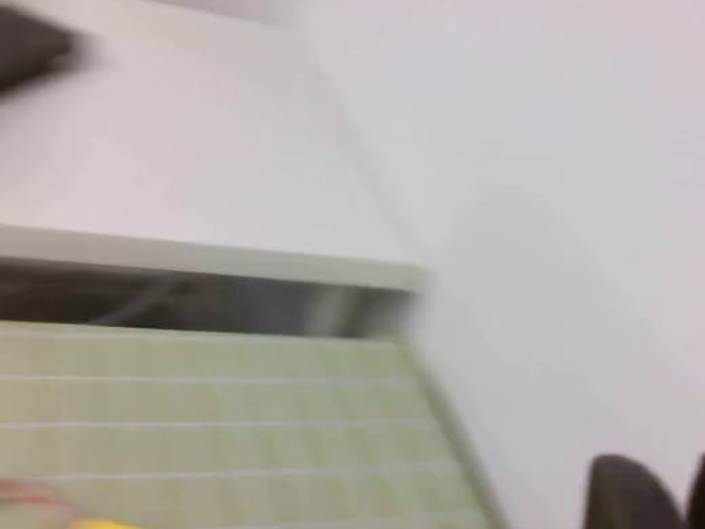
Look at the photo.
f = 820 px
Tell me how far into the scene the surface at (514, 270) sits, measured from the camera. ~65.7 cm
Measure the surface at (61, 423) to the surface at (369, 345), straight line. ~26.1 cm
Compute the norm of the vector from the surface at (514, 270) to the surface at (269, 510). ~26.8 cm
